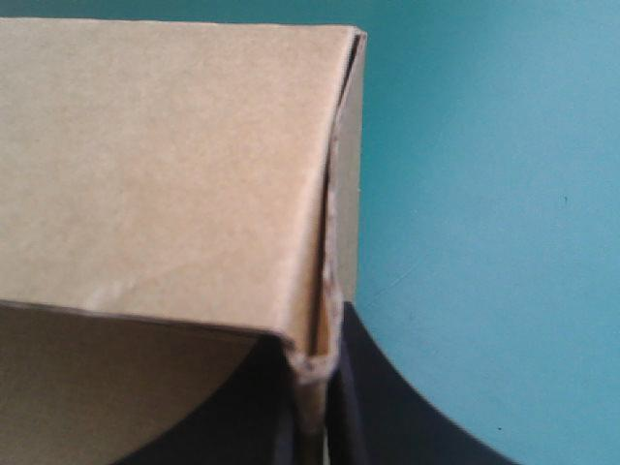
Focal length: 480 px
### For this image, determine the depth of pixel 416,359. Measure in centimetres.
25.9 centimetres, roughly.

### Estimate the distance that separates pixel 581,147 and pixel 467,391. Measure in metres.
Around 0.176 metres, point to point.

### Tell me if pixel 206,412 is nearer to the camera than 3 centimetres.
No.

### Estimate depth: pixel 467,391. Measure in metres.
It's roughly 0.248 metres from the lens.

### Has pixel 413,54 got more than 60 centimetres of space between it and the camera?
No.

